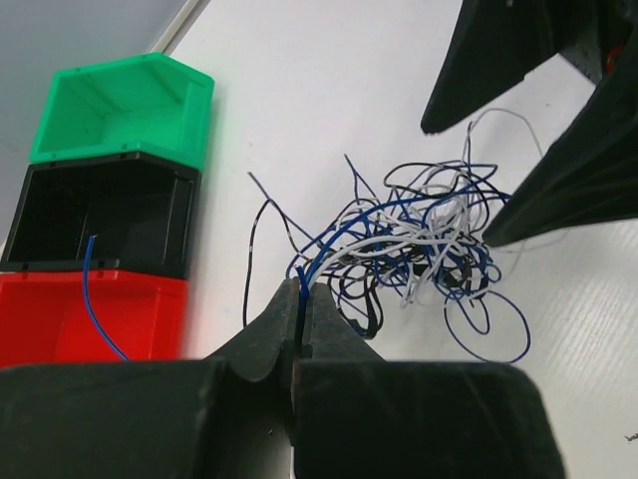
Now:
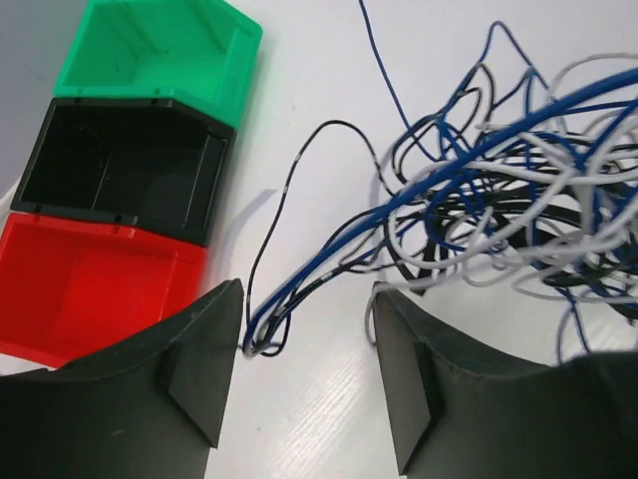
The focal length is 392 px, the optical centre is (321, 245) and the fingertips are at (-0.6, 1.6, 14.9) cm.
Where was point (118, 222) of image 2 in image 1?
[101, 267]
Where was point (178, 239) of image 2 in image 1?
[160, 275]
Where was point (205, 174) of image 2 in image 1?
[177, 214]
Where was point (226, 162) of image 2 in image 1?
[195, 200]
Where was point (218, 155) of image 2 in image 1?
[187, 195]
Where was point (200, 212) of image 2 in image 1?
[177, 247]
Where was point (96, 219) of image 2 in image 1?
[80, 267]
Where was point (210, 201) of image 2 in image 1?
[185, 236]
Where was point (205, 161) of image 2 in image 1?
[176, 202]
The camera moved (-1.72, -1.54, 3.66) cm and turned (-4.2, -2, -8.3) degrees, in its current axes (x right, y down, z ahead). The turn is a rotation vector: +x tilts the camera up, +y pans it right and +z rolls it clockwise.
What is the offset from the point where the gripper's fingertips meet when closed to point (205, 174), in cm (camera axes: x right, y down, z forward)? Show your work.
In image 1: (177, 214)
Lens distortion: small
Corrected for the turn = (177, 214) rotated by (4.2, 2, 8.3) degrees = (199, 166)
Disparity in y = 166 − 174 = -8 px, too small to triangulate
Estimated depth ≈ 36.2 cm
Right of the camera = (x − centre x) × depth ÷ focal length = (205 − 321) × 36.2 ÷ 392 = -10.7 cm
Down from the camera = (y − centre y) × depth ÷ focal length = (174 − 245) × 36.2 ÷ 392 = -6.6 cm
Offset = (right, down, depth) − fingertips = (-10.7, -6.6, 36.2) − (-0.6, 1.6, 14.9) = (-10.1, -8.2, 21.3) cm
Would the fingertips close on that exact spot? no
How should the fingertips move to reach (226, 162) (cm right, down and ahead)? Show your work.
In image 1: (195, 200)
Lens distortion: small
Corrected for the turn = (195, 200) rotated by (4.2, 2, 8.3) degrees = (218, 154)
Disparity in x = 218 − 226 = -8 px, too small to triangulate
Estimated depth ≈ 37.4 cm
Right of the camera = (x − centre x) × depth ÷ focal length = (226 − 321) × 37.4 ÷ 392 = -9.1 cm
Down from the camera = (y − centre y) × depth ÷ focal length = (162 − 245) × 37.4 ÷ 392 = -7.9 cm
Offset = (right, down, depth) − fingertips = (-9.1, -7.9, 37.4) − (-0.6, 1.6, 14.9) = (-8.5, -9.5, 22.5) cm
Would the fingertips close on that exact spot? no
